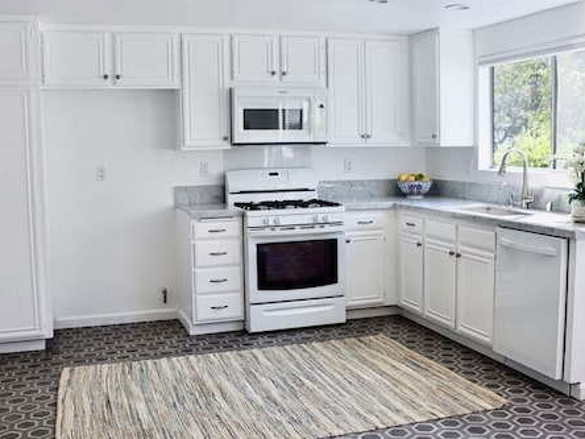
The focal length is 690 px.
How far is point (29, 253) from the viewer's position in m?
4.59

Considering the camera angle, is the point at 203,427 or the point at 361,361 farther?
the point at 361,361

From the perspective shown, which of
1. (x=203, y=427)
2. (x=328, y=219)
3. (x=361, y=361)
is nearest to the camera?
(x=203, y=427)

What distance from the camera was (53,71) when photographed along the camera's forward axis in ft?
16.0

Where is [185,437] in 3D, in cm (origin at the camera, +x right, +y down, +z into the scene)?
(-50, 102, 325)

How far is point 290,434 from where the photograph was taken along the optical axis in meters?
3.27

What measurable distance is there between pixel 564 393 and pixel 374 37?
317 centimetres

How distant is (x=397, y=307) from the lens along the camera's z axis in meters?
5.55

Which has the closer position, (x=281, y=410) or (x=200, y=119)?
(x=281, y=410)

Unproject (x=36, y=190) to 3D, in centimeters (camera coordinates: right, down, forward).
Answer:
(-169, -19, 456)

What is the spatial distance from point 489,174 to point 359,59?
1.39 metres

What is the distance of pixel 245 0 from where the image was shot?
163 inches

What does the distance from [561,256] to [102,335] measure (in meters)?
3.23

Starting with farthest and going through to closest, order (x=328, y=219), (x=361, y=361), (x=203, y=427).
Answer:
(x=328, y=219)
(x=361, y=361)
(x=203, y=427)

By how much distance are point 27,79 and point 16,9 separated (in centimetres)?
44

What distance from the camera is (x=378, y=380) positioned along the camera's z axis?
157 inches

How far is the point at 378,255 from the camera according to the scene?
17.6 feet

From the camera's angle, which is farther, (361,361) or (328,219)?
(328,219)

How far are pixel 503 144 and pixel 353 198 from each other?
4.29ft

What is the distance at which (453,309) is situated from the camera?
15.2 ft

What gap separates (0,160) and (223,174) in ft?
5.52

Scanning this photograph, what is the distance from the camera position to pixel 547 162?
4.71 meters

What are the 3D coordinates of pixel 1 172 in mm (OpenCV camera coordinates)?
(-1887, -309, 4498)
